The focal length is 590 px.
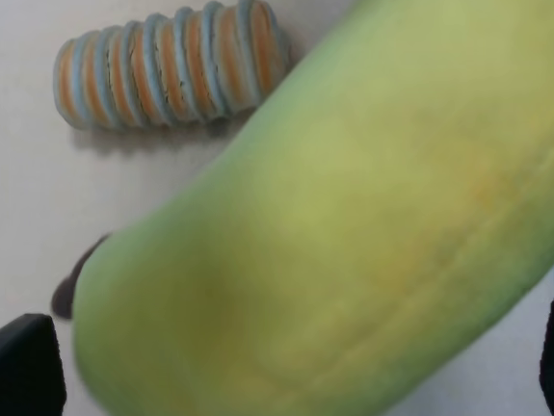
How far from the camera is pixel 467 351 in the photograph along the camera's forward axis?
0.307 meters

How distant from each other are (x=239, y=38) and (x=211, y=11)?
2.7cm

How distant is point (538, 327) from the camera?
297mm

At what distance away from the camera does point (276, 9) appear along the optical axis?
1.153 feet

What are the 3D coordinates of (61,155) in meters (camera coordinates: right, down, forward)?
(-0.140, -0.034, 0.387)

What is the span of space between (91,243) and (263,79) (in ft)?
0.512

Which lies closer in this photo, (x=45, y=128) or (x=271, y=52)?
(x=271, y=52)

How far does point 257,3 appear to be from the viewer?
0.318m

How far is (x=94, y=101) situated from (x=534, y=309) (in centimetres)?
26.1

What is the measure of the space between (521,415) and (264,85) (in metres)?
0.215

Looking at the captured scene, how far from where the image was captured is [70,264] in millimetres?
379

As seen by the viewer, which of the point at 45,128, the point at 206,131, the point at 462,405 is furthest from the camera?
the point at 45,128

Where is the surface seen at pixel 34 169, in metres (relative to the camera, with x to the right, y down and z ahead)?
(-0.160, -0.025, 0.393)

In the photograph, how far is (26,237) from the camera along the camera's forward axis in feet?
1.282

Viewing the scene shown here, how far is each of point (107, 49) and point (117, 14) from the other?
0.059 meters

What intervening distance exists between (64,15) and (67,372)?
0.760ft

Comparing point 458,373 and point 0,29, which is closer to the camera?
point 458,373

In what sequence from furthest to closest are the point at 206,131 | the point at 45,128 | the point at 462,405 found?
the point at 45,128, the point at 206,131, the point at 462,405

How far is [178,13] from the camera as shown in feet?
1.094

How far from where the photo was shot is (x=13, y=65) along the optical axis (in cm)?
40.4

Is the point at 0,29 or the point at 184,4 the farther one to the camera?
the point at 0,29

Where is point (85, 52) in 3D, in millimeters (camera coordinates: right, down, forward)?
(-109, -89, 340)

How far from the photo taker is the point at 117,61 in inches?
12.96
